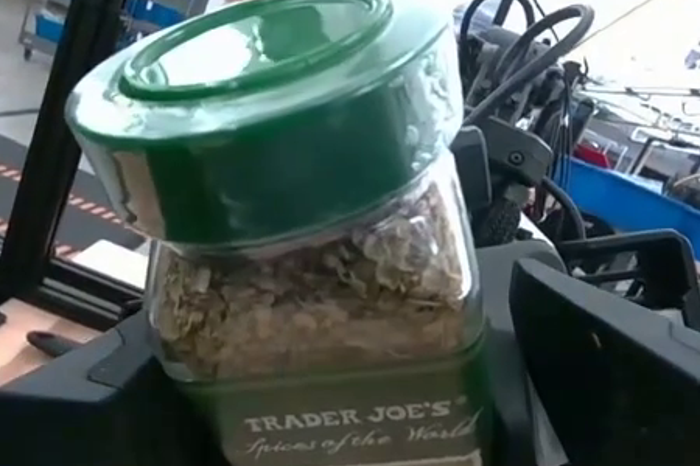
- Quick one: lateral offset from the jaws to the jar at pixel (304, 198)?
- 1.4cm left.
